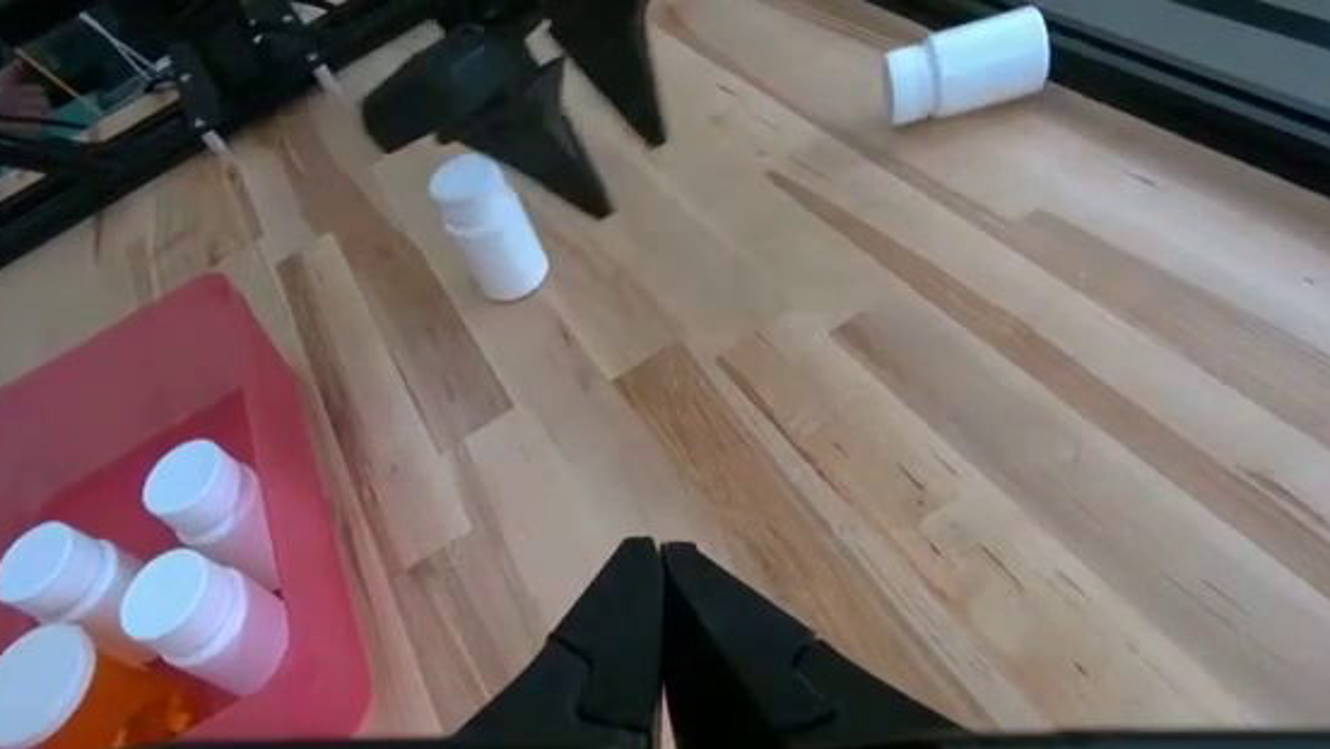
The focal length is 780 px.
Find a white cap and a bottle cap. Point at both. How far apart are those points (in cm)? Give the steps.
White cap: pixel (32, 689), depth: about 27.9 cm
Bottle cap: pixel (191, 485), depth: about 30.9 cm
Offset across the image: about 8.4 cm
Depth offset = 30.9 - 27.9 = 3.0 cm
Straight-line distance = sqrt(offset across the image^2 + depth offset^2) = sqrt(8.4^2 + 3.0^2) = 8.9 cm
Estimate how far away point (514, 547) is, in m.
0.33
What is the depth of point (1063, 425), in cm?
28.7
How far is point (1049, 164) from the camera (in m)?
0.36
